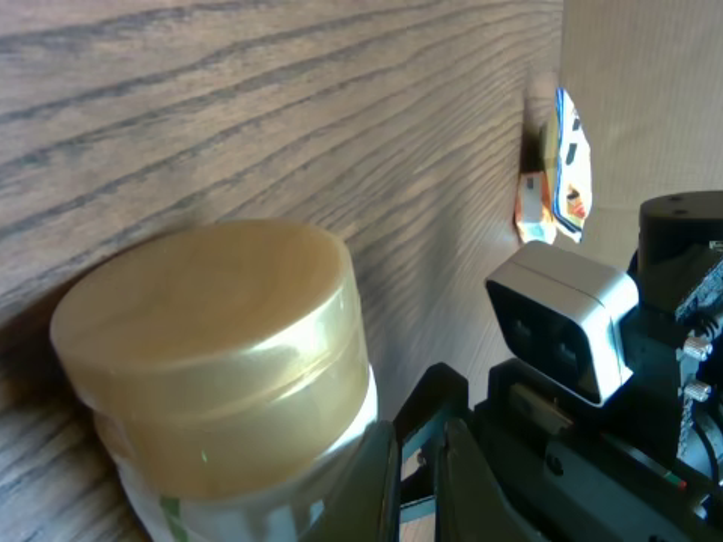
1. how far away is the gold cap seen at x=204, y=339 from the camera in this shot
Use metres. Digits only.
0.069
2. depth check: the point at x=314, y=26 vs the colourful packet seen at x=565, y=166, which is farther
colourful packet seen at x=565, y=166
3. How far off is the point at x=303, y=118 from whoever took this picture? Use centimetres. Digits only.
14.6
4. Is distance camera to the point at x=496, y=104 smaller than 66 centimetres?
Yes.
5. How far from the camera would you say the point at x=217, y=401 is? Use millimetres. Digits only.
68
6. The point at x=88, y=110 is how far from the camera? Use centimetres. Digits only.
9.1
